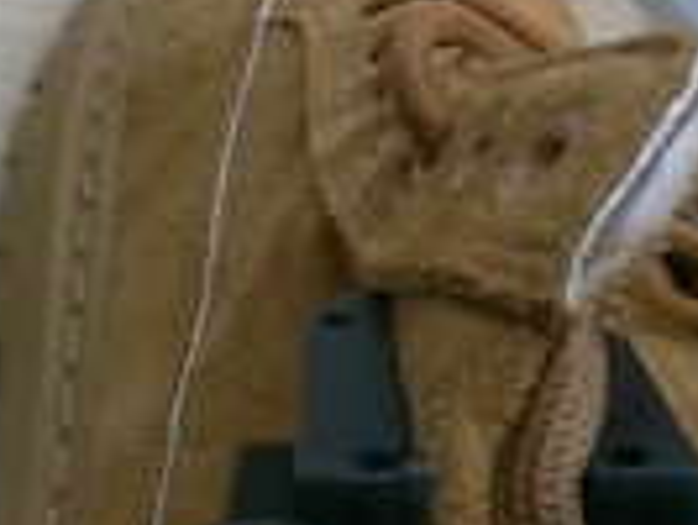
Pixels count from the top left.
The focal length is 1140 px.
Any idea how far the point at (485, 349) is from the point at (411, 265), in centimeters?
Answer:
About 1.9 cm, straight-line.
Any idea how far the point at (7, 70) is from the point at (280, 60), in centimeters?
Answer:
About 8.4 cm, straight-line.
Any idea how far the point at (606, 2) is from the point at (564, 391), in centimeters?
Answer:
About 29.5 cm, straight-line.
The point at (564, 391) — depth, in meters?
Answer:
0.087 m or so.
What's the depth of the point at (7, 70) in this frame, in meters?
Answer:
Maybe 0.234 m.
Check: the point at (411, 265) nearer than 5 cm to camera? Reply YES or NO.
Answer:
NO.
